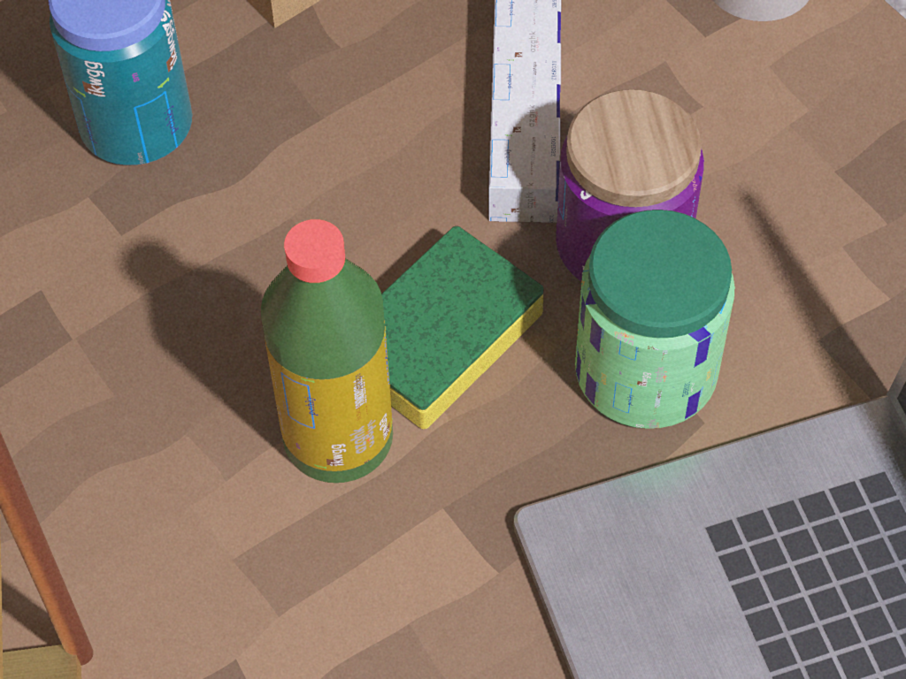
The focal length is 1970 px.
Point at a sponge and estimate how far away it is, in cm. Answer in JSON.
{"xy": [452, 322], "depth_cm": 117.2}
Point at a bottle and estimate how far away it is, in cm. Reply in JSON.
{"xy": [327, 357], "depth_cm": 103.2}
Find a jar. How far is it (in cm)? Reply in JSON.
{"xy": [653, 318], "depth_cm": 107.2}
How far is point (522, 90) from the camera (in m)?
1.255
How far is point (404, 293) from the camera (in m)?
1.183
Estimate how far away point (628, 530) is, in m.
1.118
